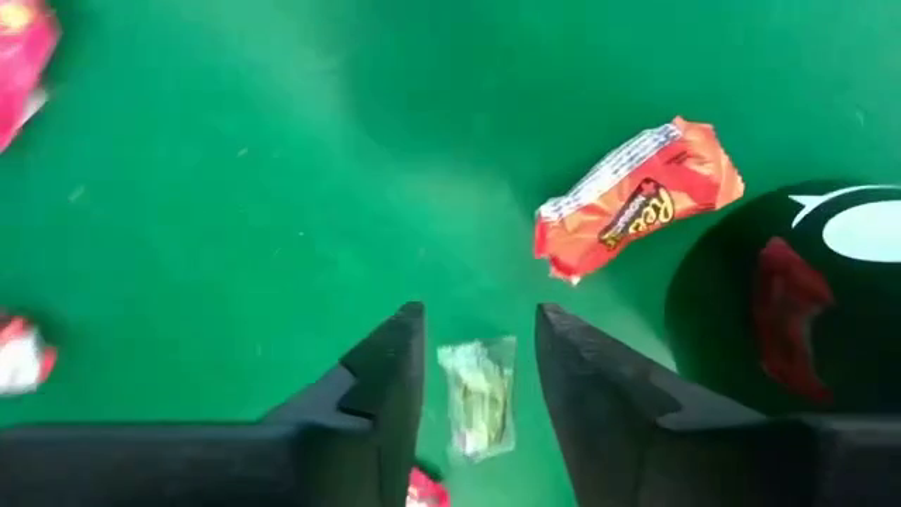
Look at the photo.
vertical end effector jog to the orange candy wrapper @ (665, 178) in wrist frame: Up: 2.3 cm.
vertical end effector jog to the red candy bag @ (30, 33) in wrist frame: Up: 7.3 cm.
the red candy bag @ (30, 33) depth along approach from fingertips: 8.9 cm.
approach-axis distance from fingertips to the orange candy wrapper @ (665, 178): 6.7 cm.
